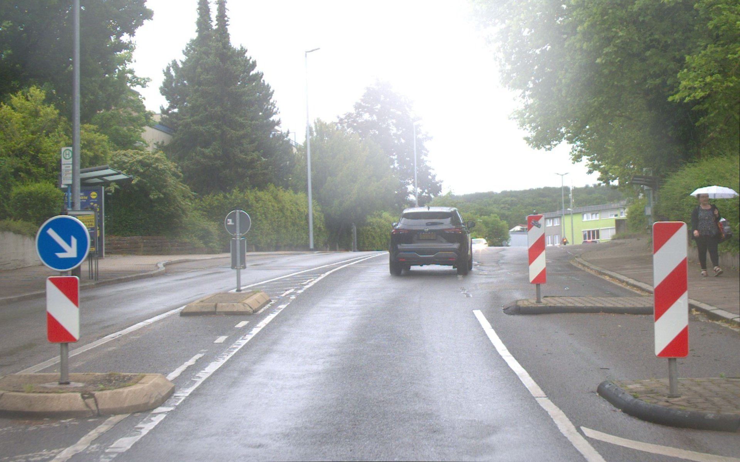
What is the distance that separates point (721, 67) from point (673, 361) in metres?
23.0

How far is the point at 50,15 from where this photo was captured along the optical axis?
30310 millimetres

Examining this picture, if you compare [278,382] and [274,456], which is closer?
[274,456]

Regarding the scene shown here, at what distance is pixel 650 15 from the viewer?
40.4 m

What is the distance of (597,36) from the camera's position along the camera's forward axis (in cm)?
3600

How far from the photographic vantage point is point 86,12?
29.2m

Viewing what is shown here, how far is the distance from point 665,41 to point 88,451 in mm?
36192

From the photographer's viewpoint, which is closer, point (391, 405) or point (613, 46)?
point (391, 405)

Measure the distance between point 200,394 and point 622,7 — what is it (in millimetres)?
31880

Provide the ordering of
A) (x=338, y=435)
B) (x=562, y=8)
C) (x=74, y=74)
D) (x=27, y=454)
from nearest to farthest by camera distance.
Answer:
(x=27, y=454), (x=338, y=435), (x=74, y=74), (x=562, y=8)

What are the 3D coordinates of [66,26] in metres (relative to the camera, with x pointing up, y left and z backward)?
(5.18, 7.85, -34.41)

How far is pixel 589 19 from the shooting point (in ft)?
119

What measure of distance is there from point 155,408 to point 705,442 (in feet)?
13.4

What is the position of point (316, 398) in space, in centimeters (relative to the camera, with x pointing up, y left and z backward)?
(-135, 40, -1041)

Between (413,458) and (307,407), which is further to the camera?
(307,407)

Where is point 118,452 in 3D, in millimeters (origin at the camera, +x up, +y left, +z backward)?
(-1412, 1564, -8275)

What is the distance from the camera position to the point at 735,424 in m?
9.45

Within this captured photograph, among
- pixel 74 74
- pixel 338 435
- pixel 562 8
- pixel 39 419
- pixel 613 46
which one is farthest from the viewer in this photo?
pixel 613 46

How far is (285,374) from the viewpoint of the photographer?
1236cm

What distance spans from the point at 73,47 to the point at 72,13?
964 mm

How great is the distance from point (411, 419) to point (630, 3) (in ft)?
112

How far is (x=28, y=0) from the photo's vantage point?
98.2ft

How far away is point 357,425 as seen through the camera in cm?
943
